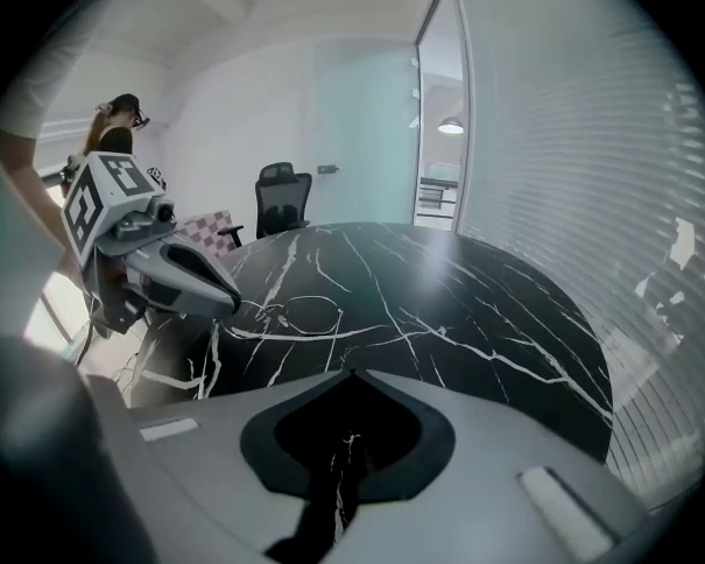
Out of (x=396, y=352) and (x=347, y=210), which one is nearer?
(x=396, y=352)

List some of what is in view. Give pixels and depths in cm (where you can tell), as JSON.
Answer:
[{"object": "person", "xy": [115, 117]}, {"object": "round black marble table", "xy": [451, 304], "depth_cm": 21.8}, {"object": "black office chair", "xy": [282, 195], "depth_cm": 134.8}, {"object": "checked seat", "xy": [206, 230], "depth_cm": 103.9}]

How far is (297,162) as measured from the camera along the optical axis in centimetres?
143.7

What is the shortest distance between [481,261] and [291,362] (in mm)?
412

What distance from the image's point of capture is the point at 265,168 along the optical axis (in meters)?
1.226

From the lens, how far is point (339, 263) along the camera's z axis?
1.102ft

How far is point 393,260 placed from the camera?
34.5cm

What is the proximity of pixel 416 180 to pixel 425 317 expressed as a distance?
1682 mm

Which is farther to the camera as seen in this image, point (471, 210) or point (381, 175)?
point (381, 175)

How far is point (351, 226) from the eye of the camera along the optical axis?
24.04 inches

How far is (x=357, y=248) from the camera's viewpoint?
16.06 inches

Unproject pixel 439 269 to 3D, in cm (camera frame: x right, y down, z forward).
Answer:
(16.3, -2.3, 30.6)

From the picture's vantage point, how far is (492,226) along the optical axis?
1.743 feet

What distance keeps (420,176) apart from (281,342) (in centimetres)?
179.3

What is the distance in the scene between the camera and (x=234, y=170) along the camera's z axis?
1.480 metres

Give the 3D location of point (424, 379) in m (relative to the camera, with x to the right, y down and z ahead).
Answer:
(0.062, 0.084, 0.133)

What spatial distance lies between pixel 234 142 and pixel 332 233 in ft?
6.231

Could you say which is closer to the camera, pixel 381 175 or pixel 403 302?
pixel 403 302
